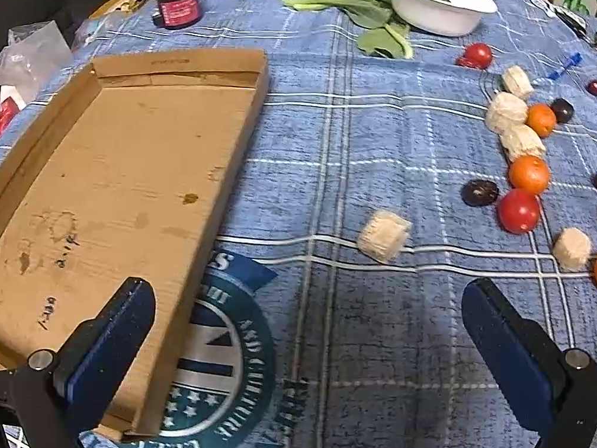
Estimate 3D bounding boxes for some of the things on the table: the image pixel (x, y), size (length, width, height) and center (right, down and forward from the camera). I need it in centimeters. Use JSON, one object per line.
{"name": "beige cube", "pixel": [385, 233], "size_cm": [2.5, 2.3, 2.2], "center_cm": [5.0, 1.0, 21.1]}
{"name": "red tomato", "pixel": [518, 211], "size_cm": [2.6, 2.5, 2.3], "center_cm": [14.6, -0.1, 21.3]}

